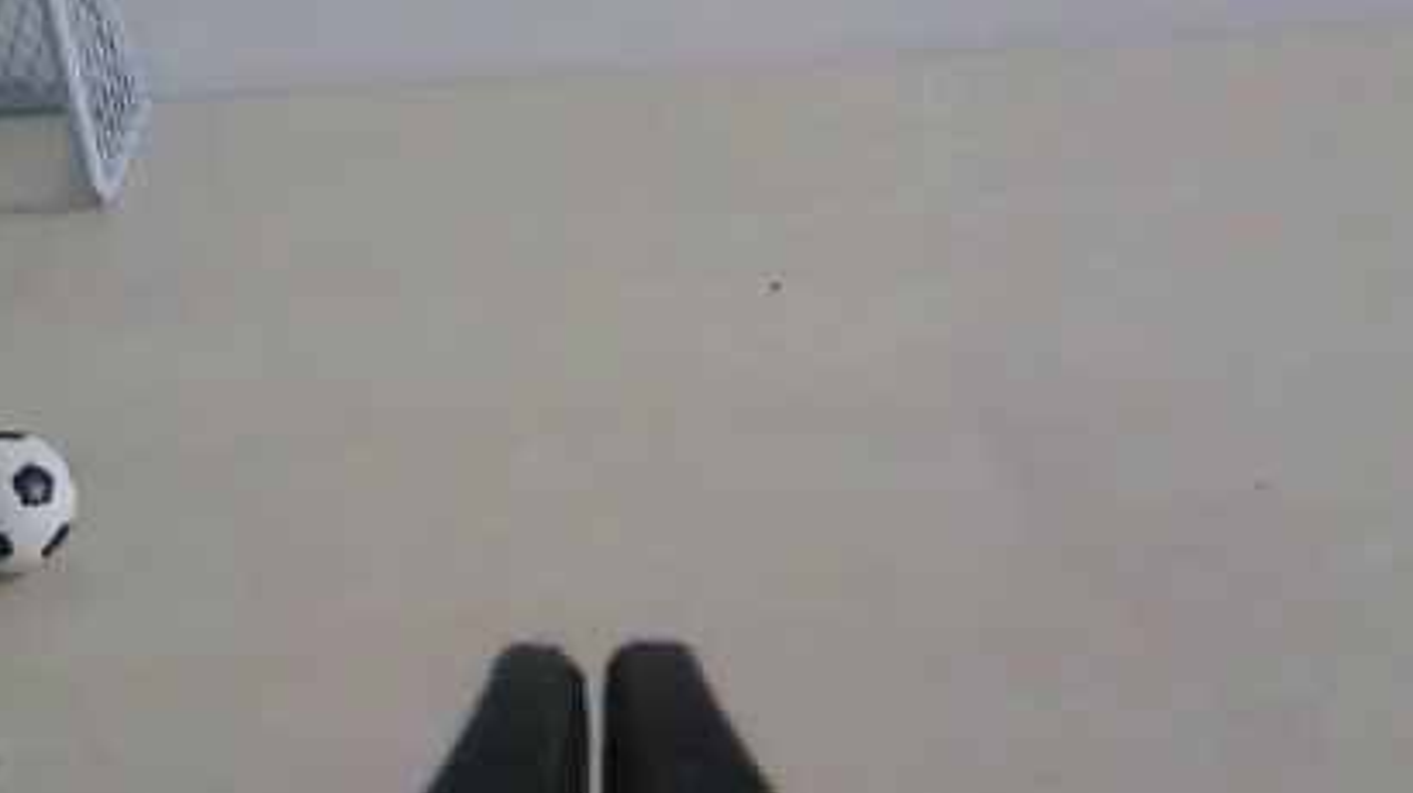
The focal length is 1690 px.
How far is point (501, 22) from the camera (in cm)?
67.8
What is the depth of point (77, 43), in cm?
60.1
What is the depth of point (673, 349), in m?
0.52
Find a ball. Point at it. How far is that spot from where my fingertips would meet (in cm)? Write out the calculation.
Where the fingertips would meet: pixel (605, 759), depth ≈ 12.0 cm
Ball: pixel (5, 491), depth ≈ 42.2 cm
Forward = object depth - fingertip depth = 42.2 - 12.0 = 30.2 cm
Right of the fingertips ≈ -15.0 cm
Down from the fingertips ≈ 1.3 cm
Total distance = sqrt(forward^2 + right^2 + down^2) = sqrt(30.2^2 + (-15.0)^2 + 1.3^2) = 33.7 cm
